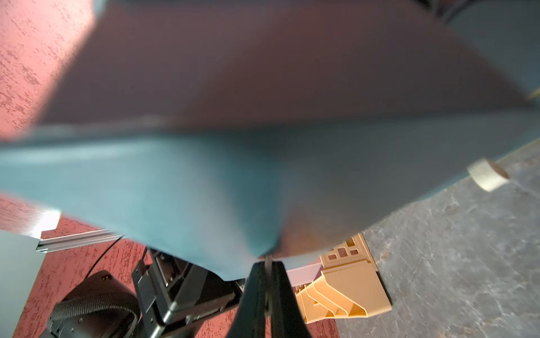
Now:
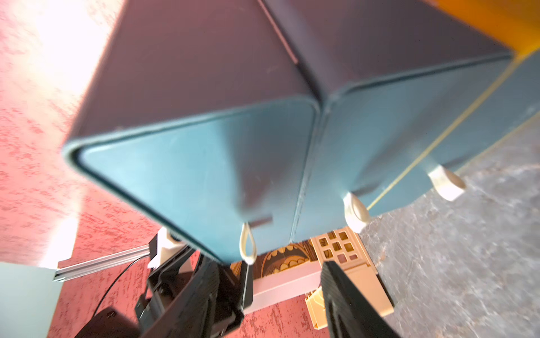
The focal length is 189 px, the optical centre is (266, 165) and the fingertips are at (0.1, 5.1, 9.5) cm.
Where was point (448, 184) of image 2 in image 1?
[489, 174]
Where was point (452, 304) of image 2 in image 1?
[462, 303]
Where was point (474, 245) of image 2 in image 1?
[498, 242]
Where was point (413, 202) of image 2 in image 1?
[431, 196]
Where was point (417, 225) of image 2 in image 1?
[432, 221]
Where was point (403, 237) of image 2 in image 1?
[412, 234]
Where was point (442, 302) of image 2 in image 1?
[449, 301]
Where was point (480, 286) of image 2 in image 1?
[498, 285]
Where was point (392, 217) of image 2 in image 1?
[403, 212]
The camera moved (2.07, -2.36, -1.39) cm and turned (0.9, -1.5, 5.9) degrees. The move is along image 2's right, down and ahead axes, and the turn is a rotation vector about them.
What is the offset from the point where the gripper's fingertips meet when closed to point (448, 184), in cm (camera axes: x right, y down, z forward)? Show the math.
In image 1: (489, 174)
Lens distortion: small
Without the rotation = (489, 174) rotated by (-0.9, 1.5, -5.9) degrees = (501, 153)
Parallax in x = 501 - 448 = 53 px
Pixels from centre = 501 - 266 = 235 px
Depth = (focal length * move right - pixels from centre * move ahead) / parallax = (189 * 2.07 - 235 * (-1.39)) / 53 = (391.23 - (-326.65)) / 53 = 717.88 / 53 = 13.5 cm
Right of the camera = (x - centre x) * depth / focal length = (448 - 266) * 13.5 / 189 = 13.0 cm
Down from the camera = (y - centre y) * depth / focal length = (184 - 165) * 13.5 / 189 = 1.4 cm
Offset = (right, down, depth) - fingertips = (13.0, 1.4, 13.5) - (0.1, 5.1, 9.5) = (12.9, -3.7, 4.0) cm
Between the fingers? no
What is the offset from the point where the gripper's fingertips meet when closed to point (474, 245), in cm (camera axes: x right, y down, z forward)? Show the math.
In image 1: (498, 242)
Lens distortion: small
Without the rotation = (498, 242) rotated by (-0.9, 1.5, -5.9) degrees = (519, 223)
Parallax in x = 519 - 474 = 45 px
Pixels from centre = 519 - 266 = 253 px
Depth = (focal length * move right - pixels from centre * move ahead) / parallax = (189 * 2.07 - 253 * (-1.39)) / 45 = (391.23 - (-351.67)) / 45 = 742.9 / 45 = 16.5 cm
Right of the camera ~ 18.3 cm
Down from the camera ~ 6.5 cm
Offset = (right, down, depth) - fingertips = (18.3, 6.5, 16.5) - (0.1, 5.1, 9.5) = (18.2, 1.4, 7.0) cm
Between the fingers? no
